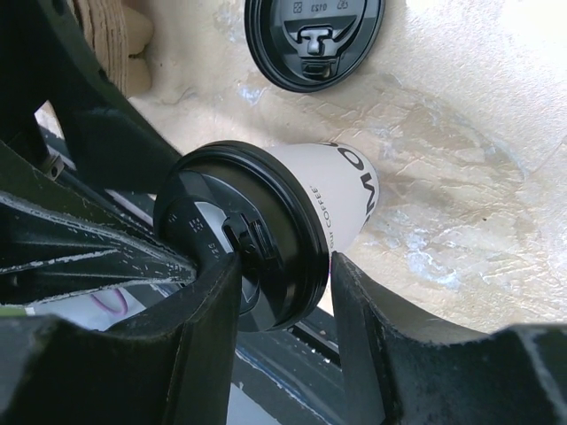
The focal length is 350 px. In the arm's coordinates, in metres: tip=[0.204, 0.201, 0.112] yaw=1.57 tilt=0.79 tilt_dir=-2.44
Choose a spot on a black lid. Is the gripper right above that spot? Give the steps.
Black lid: pixel (307, 44)
Going straight down, the gripper lands at: (287, 259)
Error right in the image: about -0.045 m, after correcting for the viewing angle (in raw pixels, the point is right of the landing spot)
Error up in the image: about 0.101 m
Image right, in the arm's axes = (cos(yaw), sin(yaw)) = (cos(1.57), sin(1.57)) = (0.001, 1.000)
Image up, in the arm's axes = (-sin(yaw), cos(yaw)) = (-1.000, 0.001)
Move = error right * image right + error up * image up = -0.045 * (0.001, 1.000) + 0.101 * (-1.000, 0.001) = (-0.101, -0.045) m
Goal = tip + move = (0.204, 0.201) + (-0.101, -0.045) = (0.103, 0.156) m
Length of the move = sqrt((-0.101)^2 + (-0.045)^2) = 0.111 m
Lined up (within 0.02 m)? 0.111 >= 0.02, so no
